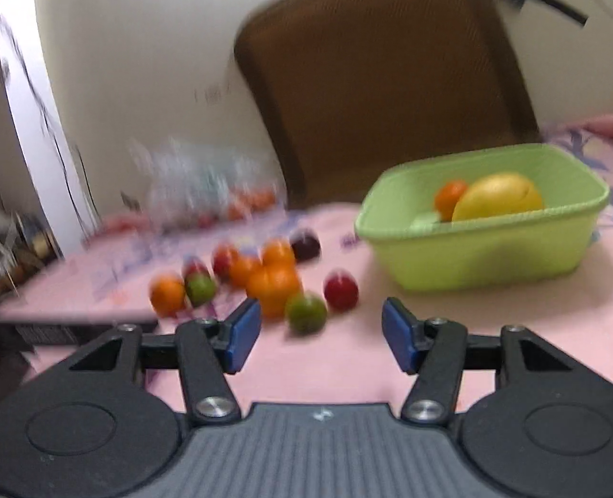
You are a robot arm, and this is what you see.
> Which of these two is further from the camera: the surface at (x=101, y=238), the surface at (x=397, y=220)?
surface at (x=101, y=238)
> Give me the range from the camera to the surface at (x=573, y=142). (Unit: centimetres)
33.8
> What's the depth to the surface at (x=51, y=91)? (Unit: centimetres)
73.4
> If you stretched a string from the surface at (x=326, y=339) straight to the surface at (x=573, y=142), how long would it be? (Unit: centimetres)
39.1
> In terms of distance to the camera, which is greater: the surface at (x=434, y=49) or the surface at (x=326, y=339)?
surface at (x=434, y=49)
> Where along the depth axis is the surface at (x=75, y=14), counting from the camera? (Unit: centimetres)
59.0
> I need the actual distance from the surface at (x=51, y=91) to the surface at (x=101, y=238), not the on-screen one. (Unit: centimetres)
46.7
